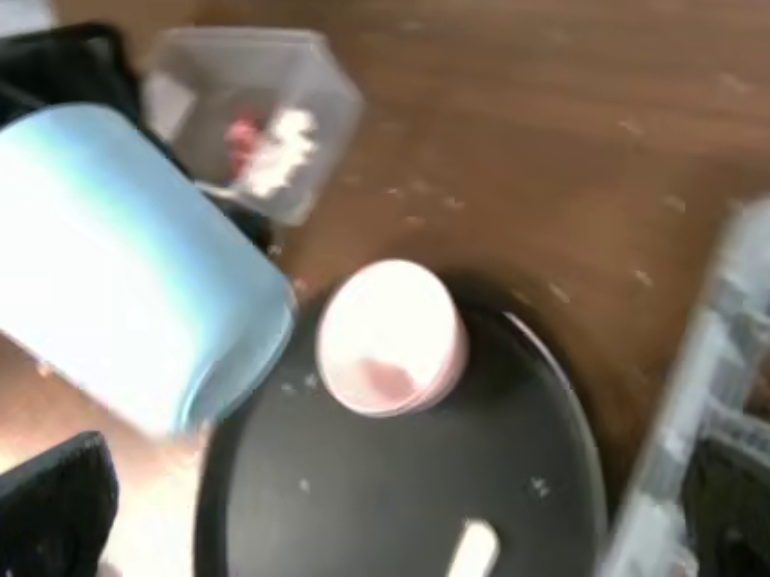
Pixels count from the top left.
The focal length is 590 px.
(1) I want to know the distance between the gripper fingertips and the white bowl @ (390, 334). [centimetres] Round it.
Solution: 40 cm.
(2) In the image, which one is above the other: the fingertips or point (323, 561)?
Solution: The fingertips.
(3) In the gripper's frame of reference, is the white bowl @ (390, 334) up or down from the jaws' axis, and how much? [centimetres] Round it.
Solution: Down: 20 cm.
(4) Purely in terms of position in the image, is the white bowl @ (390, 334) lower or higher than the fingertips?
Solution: Higher.
